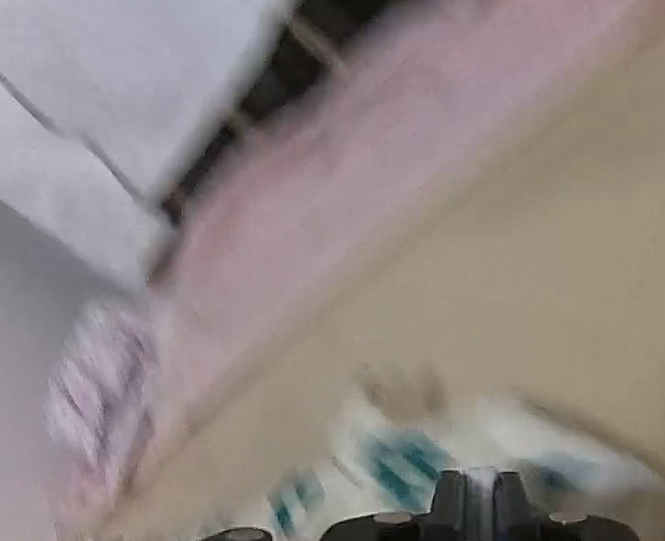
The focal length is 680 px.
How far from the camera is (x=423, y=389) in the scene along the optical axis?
28.7cm

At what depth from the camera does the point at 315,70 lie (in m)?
0.730

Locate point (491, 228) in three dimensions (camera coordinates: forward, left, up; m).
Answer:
(0.331, -0.078, 0.021)

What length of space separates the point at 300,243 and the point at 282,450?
0.685 feet

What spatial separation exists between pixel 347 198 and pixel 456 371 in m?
0.273

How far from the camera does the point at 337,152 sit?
0.619m

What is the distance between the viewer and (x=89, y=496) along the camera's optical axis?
0.682 m

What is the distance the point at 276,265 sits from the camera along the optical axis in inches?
21.74

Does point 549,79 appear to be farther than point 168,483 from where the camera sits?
No

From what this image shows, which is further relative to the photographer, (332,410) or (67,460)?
(67,460)

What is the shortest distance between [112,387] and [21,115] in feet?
1.071

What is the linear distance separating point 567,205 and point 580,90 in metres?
0.103

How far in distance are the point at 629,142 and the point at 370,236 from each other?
0.202 m

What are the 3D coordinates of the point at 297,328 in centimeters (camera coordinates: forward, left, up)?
(47.3, 2.4, -3.9)

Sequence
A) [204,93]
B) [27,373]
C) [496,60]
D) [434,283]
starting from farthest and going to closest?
1. [27,373]
2. [204,93]
3. [496,60]
4. [434,283]

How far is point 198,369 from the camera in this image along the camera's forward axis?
0.555 metres

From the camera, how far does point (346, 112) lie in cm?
66.4

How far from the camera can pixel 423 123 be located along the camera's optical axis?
504 mm

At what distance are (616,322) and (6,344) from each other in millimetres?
837

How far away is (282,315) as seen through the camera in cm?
49.0

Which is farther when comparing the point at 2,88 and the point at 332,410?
the point at 2,88

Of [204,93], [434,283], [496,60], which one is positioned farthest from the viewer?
[204,93]

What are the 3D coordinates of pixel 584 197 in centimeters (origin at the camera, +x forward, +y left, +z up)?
(27.7, -10.6, 3.2)
